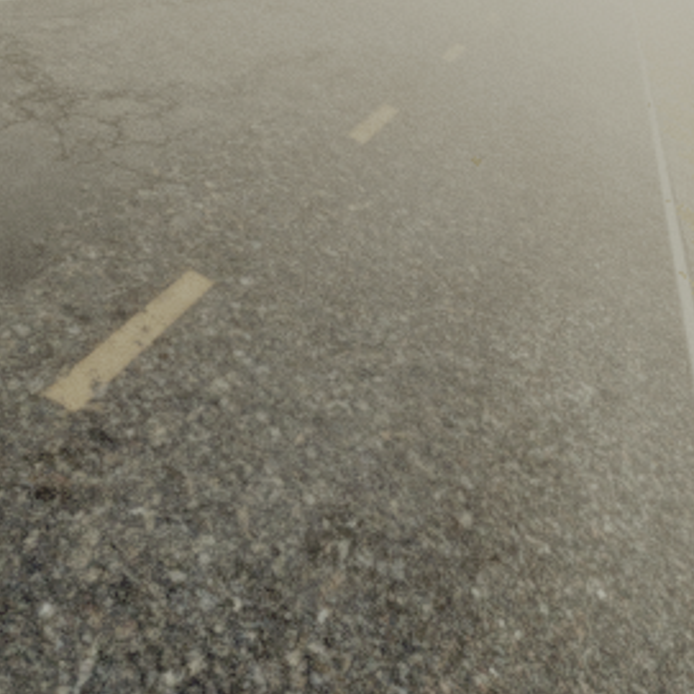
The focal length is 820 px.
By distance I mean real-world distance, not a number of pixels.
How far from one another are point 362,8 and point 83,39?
6.57 metres

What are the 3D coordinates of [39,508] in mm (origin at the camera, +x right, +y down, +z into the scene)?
(-1221, 626, 3219)

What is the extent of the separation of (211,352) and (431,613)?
5.70 feet

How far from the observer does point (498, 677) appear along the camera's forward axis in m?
3.62

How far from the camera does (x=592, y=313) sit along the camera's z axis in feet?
23.2

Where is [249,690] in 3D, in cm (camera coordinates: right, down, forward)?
(-36, 123, 304)

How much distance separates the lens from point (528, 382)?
566 centimetres

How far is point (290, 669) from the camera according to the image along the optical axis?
3.18 m

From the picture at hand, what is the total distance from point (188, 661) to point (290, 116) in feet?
18.9

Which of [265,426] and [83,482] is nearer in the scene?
[83,482]

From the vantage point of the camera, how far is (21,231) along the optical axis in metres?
4.56

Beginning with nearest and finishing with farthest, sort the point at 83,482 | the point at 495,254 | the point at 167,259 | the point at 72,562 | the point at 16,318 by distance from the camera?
1. the point at 72,562
2. the point at 83,482
3. the point at 16,318
4. the point at 167,259
5. the point at 495,254

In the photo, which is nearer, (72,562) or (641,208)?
(72,562)

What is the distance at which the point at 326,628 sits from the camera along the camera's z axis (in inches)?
134

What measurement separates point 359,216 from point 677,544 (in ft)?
10.7

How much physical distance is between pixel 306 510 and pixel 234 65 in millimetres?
5831

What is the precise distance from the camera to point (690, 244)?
1040 cm

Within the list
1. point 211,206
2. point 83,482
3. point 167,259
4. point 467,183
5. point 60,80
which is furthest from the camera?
point 467,183

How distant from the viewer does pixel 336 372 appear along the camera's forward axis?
15.7 ft

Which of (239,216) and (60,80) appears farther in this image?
(60,80)

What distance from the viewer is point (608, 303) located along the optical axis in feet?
24.2

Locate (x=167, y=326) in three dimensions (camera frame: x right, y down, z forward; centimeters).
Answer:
(-99, -13, 443)

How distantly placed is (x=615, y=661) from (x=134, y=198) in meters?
3.87
